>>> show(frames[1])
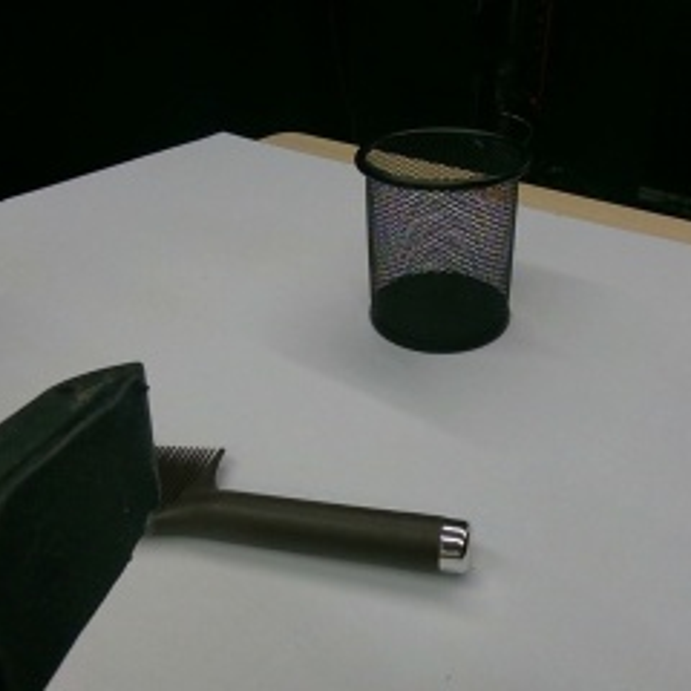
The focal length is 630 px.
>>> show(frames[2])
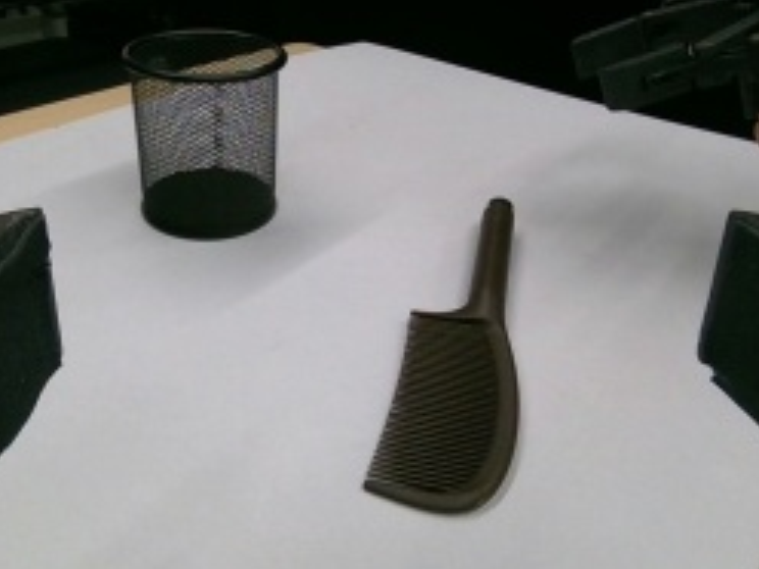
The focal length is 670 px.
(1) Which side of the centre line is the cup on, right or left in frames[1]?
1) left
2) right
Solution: 2
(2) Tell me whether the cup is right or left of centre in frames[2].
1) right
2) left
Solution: 2
